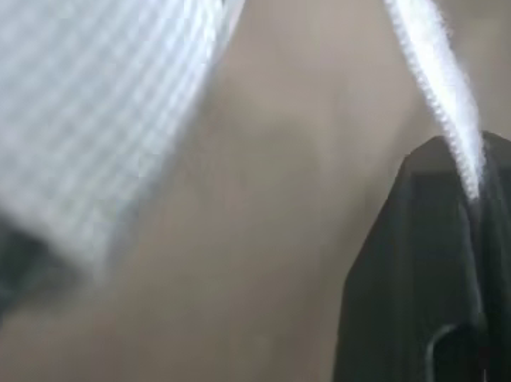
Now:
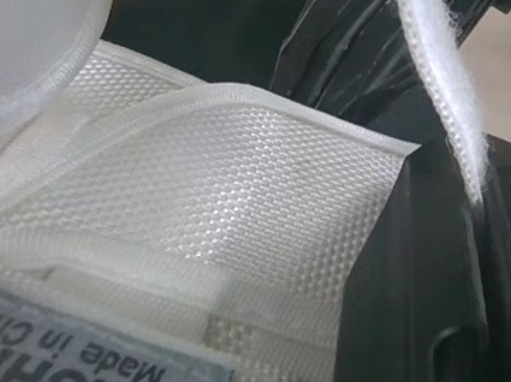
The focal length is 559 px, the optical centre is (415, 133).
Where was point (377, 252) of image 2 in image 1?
on the gripper
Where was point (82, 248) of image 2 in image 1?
out of view
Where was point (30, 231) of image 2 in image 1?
out of view
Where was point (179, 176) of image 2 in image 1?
out of view
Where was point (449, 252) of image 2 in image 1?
on the gripper
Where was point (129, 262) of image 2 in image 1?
out of view
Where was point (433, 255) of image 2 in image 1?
on the gripper
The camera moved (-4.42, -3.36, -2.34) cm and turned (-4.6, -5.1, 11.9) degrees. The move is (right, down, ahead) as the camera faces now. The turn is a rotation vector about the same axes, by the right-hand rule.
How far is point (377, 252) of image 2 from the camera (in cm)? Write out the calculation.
In image 1: it moves with the camera, so can't triangulate
Estimated depth ~ 6.6 cm
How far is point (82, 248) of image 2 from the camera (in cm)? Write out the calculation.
In image 1: out of view, so can't triangulate
Estimated depth ~ 7.7 cm
